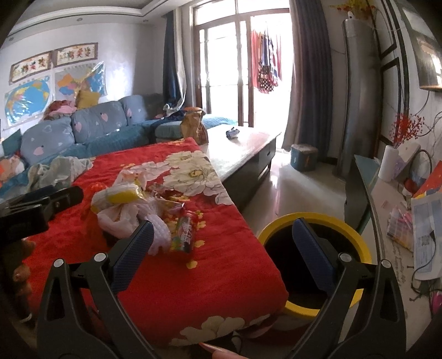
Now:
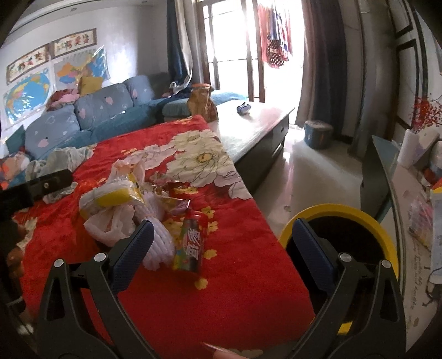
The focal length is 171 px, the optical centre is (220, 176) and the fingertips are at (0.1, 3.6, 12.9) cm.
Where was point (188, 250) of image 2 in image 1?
[182, 237]
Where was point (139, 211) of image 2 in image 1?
[142, 210]
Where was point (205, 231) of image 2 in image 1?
[196, 227]
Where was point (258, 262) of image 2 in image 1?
[238, 249]
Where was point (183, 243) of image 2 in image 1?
[178, 232]
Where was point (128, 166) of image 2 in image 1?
[133, 174]
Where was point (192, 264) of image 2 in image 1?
[185, 247]
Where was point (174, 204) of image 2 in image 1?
[171, 206]
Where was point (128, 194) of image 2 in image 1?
[136, 194]
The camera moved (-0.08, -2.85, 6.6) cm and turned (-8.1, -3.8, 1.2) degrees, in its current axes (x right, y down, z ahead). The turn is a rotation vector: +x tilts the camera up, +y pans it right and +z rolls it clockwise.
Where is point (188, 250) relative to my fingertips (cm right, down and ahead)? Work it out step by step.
Match in image 1: (182, 237)
Lens distortion: small
With the camera's turn undone = (182, 237) rotated by (8.1, 3.8, -1.2) degrees = (196, 211)
Disparity in y = 211 - 250 = -39 px
Pixels from centre = 211 - 176 = 35 px
Depth = (focal length * move down - pixels from centre * move ahead) / disparity = (171 * (-2.85) - 35 * 6.6) / (-39) = (-487.35 - 231) / (-39) = -718.35 / (-39) = 18.4 cm
Right of the camera: about -3.8 cm
Down from the camera: about 8.8 cm
Offset = (right, down, depth) - fingertips = (-3.8, 8.8, 18.4) - (0.1, 3.6, 12.9) = (-3.9, 5.2, 5.5) cm
If I closed now, would that point be between the fingertips? no
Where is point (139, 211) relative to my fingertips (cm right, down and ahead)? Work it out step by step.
Match in image 1: (142, 210)
Lens distortion: small
With the camera's turn undone = (142, 210) rotated by (8.1, 3.8, -1.2) degrees = (157, 186)
Disparity in y = 186 - 211 = -25 px
Pixels from centre = 186 - 176 = 10 px
Depth = (focal length * move down - pixels from centre * move ahead) / disparity = (171 * (-2.85) - 10 * 6.6) / (-25) = (-487.35 - 66) / (-25) = -553.35 / (-25) = 22.1 cm
Right of the camera: about -11.7 cm
Down from the camera: about 5.2 cm
Offset = (right, down, depth) - fingertips = (-11.7, 5.2, 22.1) - (0.1, 3.6, 12.9) = (-11.8, 1.6, 9.2) cm
If I closed now, would that point be between the fingertips? no
